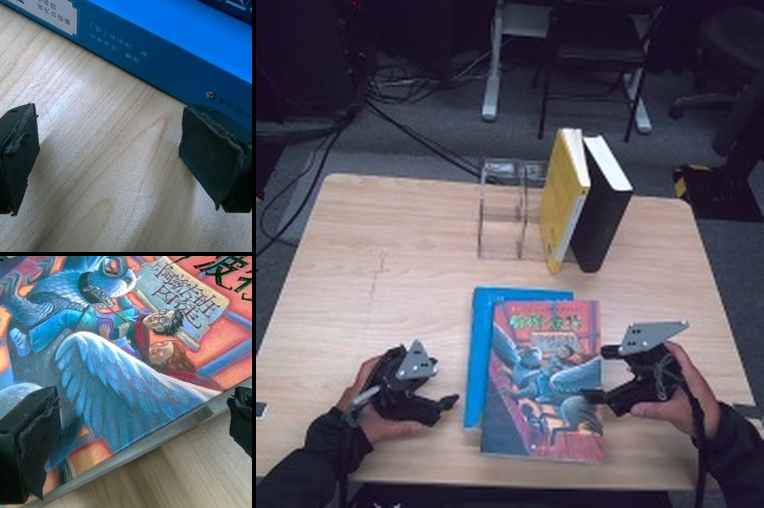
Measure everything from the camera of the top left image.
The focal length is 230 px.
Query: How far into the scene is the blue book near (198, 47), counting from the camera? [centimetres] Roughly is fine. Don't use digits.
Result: Ten centimetres.
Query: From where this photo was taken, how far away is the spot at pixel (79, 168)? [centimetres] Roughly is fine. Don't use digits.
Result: Ten centimetres.
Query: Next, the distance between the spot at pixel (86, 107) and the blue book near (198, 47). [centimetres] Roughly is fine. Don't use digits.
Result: Six centimetres.
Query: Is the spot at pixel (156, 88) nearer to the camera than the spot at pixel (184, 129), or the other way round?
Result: The spot at pixel (184, 129).
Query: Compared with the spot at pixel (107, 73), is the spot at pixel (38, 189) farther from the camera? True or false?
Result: False.
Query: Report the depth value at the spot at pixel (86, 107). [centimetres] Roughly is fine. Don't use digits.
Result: Eleven centimetres.
